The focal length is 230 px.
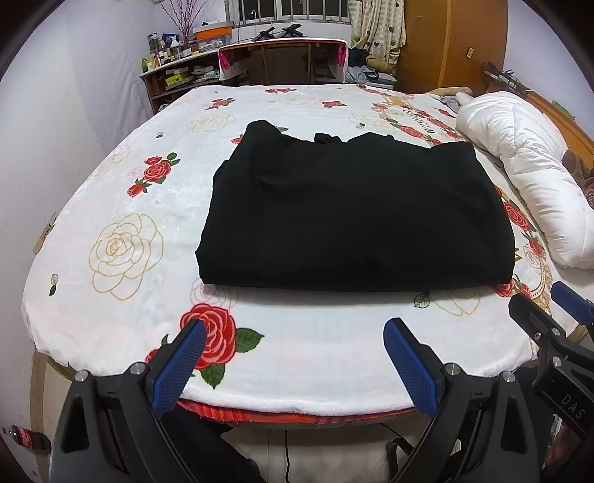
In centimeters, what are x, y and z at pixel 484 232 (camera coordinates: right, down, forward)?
(30.8, -3.6, 27.3)

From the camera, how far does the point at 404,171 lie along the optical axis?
11.93 inches

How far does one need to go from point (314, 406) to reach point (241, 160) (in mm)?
357

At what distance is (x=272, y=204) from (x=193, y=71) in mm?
1965

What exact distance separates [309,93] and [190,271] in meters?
1.033

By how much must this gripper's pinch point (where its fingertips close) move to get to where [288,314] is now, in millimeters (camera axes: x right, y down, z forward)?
(-7, 44, 169)

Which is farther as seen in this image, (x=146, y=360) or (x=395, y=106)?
(x=395, y=106)

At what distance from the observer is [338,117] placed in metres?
0.703

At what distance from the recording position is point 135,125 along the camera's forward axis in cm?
125.1

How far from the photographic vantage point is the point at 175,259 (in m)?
0.348

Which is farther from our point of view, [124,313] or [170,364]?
[124,313]

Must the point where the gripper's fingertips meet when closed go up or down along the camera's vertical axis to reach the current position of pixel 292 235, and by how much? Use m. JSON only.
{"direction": "up", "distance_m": 0.059}

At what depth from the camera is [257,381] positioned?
246mm

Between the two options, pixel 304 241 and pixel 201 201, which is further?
pixel 201 201

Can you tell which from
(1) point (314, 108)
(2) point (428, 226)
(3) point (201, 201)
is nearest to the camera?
(2) point (428, 226)

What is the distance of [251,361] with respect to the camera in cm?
26.1

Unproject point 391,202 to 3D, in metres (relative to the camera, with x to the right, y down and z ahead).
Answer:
(0.127, -0.069, 0.273)

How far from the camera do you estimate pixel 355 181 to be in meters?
0.296

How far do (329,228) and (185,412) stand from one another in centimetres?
30.5

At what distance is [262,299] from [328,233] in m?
0.128

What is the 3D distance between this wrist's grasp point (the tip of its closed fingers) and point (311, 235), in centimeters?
15.7

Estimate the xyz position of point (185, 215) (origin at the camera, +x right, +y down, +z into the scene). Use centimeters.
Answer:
(-21.2, -7.7, 40.7)

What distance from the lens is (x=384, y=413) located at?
22.5cm

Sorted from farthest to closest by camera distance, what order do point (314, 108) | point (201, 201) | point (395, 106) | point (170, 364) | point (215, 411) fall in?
point (395, 106)
point (314, 108)
point (201, 201)
point (215, 411)
point (170, 364)

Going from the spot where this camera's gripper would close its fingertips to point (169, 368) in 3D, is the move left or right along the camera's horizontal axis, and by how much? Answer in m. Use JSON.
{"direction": "left", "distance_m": 0.048}

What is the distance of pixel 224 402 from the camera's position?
225 mm

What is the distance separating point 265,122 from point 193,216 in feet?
0.762
